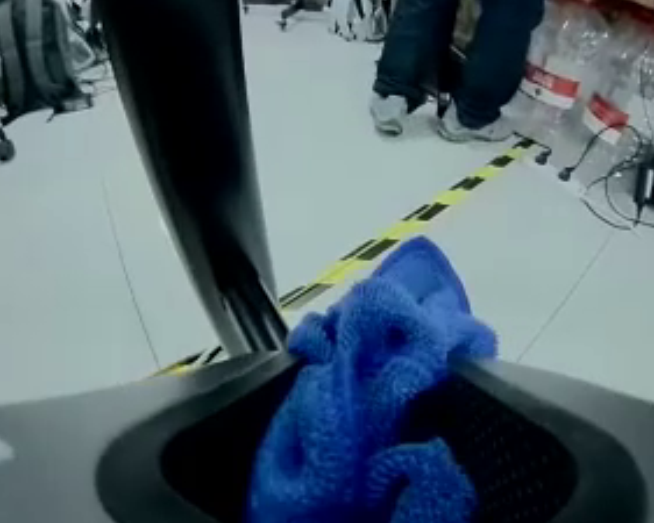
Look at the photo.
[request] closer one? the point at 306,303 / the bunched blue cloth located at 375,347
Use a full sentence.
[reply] Between the point at 306,303 and the bunched blue cloth located at 375,347, the one closer to the camera is the bunched blue cloth located at 375,347.
